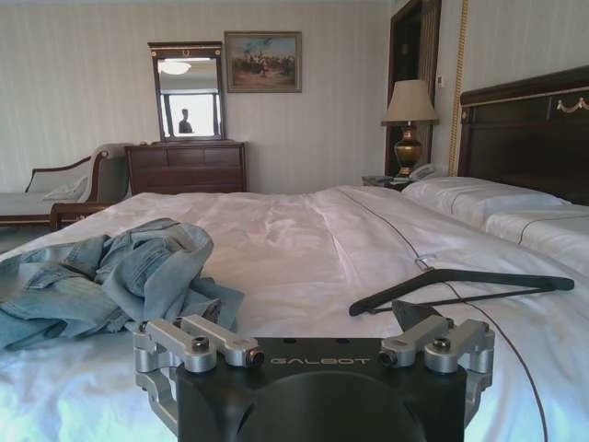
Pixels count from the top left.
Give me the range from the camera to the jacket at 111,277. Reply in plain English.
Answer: It's roughly 0.60 m from the lens.
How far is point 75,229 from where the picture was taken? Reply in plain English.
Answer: Its depth is about 1.39 m.
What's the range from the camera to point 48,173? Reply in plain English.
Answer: Roughly 3.92 m from the viewpoint.
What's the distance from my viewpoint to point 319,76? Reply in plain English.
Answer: 3.97 m from the camera.
